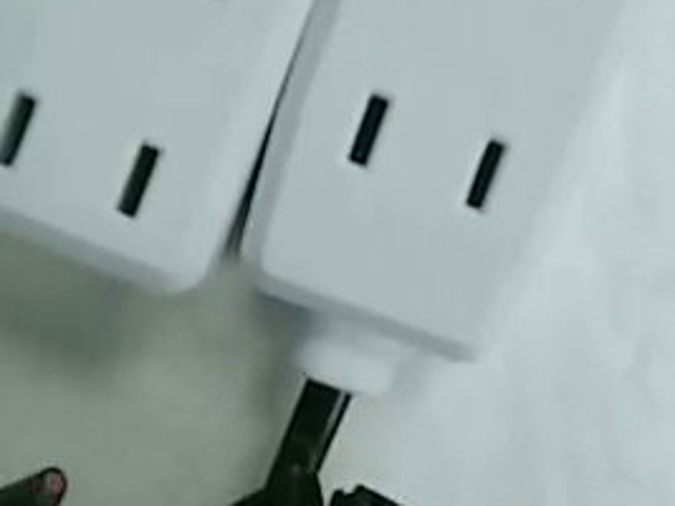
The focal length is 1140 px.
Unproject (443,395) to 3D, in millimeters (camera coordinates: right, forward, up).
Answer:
(12, 134, -17)

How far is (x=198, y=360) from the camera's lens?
0.13 metres

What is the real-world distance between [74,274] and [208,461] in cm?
2.6

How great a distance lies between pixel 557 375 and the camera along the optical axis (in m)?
0.13

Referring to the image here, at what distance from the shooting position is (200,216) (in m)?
0.11

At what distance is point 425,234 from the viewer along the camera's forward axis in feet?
0.36

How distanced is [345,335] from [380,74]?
0.087 ft

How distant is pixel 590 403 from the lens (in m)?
0.13

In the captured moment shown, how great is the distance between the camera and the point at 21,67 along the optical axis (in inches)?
4.32

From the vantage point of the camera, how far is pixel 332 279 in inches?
4.36

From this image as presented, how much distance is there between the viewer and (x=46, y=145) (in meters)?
0.11

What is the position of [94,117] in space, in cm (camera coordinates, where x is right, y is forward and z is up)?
(-2.3, 11.0, 1.3)

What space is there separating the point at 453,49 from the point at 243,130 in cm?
2.1
